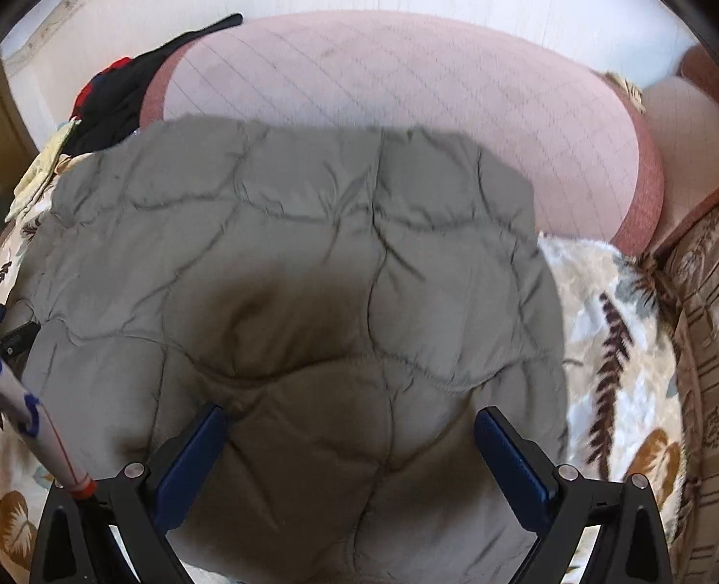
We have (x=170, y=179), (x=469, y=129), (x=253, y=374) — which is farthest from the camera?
(x=469, y=129)

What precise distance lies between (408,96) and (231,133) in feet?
0.615

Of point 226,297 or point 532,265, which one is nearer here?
point 226,297

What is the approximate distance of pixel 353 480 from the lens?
9.7 cm

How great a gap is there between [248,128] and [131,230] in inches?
4.26

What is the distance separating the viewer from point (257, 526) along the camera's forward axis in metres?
0.081

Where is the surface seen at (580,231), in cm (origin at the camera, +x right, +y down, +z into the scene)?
(28.7, -8.7, 30.6)

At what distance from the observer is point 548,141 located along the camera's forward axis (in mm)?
250

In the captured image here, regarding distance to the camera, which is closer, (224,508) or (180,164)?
(224,508)

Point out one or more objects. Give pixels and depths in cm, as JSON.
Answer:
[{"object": "large pink quilted cushion", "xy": [404, 83], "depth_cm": 25.5}]

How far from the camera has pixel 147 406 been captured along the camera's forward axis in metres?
0.096

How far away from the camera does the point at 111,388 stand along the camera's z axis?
0.094 m

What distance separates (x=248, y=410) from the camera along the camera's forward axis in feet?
0.351

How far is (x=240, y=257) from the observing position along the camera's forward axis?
0.451 feet

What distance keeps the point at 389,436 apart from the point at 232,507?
0.069 metres

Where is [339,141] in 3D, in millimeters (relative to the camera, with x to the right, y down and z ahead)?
(-13, -103, 184)

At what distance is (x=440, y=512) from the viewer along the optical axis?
0.299ft

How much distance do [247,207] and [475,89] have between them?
265 millimetres
